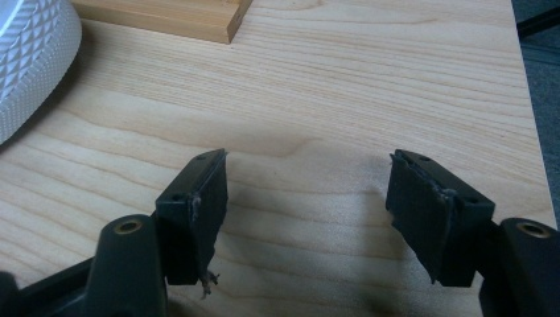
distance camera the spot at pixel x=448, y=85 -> The spot at pixel x=448, y=85 lies at roughly 13.9 cm from the camera.
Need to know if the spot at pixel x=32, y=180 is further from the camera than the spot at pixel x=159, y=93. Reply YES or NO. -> NO
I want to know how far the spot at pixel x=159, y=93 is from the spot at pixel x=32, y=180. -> The straight-line distance between the spot at pixel x=159, y=93 and the spot at pixel x=32, y=180 is 6.3 cm.
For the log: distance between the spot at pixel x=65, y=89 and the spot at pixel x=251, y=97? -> distance from the spot at pixel x=65, y=89 to the spot at pixel x=251, y=97 is roughly 9.2 cm
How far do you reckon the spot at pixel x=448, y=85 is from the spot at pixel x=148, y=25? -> Taking depth into account, the spot at pixel x=448, y=85 and the spot at pixel x=148, y=25 are 16.0 cm apart.
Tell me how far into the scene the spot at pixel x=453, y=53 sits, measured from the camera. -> From the viewpoint of this photo, the spot at pixel x=453, y=53 is 15.0 cm away.
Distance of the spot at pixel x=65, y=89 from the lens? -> The photo places the spot at pixel x=65, y=89 at a depth of 14.0 cm.
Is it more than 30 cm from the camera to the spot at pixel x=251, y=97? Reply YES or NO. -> NO
